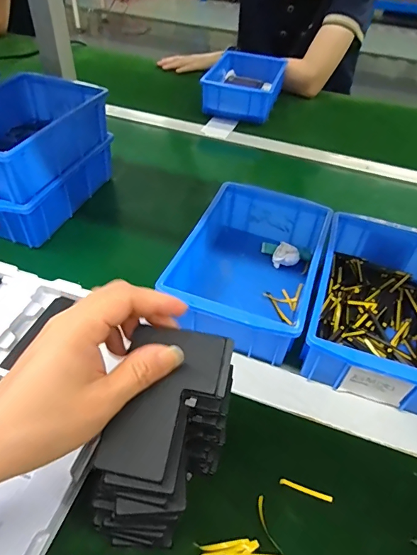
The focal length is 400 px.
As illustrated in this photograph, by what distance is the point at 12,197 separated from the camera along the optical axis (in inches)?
16.84

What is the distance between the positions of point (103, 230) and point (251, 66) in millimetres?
519

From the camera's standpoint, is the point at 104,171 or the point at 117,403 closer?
the point at 117,403

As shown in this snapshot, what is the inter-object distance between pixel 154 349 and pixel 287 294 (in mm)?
237

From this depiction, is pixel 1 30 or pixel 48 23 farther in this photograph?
pixel 1 30

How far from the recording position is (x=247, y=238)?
50.8cm

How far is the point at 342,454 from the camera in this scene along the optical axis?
0.319 meters

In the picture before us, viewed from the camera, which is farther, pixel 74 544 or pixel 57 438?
pixel 74 544

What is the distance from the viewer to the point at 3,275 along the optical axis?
1.376 ft

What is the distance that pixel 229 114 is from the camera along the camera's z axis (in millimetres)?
770

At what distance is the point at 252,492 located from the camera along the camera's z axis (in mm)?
295

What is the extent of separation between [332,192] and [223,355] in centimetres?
48.9

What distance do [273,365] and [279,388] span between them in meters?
0.024

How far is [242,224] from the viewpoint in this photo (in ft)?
1.683

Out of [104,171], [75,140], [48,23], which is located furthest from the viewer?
[48,23]

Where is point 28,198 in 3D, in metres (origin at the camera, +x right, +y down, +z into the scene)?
(-0.199, -0.087, 0.441)

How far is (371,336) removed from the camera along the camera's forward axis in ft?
1.298

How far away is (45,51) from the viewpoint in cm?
68.9

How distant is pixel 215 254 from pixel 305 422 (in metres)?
0.219

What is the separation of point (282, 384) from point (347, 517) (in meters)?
0.113

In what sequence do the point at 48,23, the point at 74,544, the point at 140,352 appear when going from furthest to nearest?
the point at 48,23, the point at 74,544, the point at 140,352

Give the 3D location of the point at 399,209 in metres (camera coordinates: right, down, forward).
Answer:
(0.293, -0.104, 0.612)

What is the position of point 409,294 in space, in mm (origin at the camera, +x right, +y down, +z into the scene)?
(226, 19, 448)
